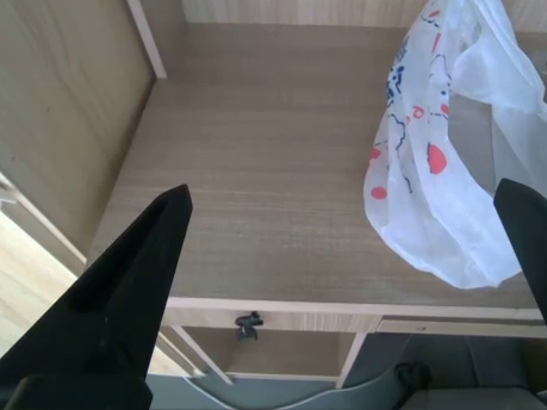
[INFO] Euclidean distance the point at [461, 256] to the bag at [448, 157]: 9.0 cm
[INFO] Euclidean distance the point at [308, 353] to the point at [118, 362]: 85.0 cm
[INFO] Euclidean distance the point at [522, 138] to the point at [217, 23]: 46.3 cm
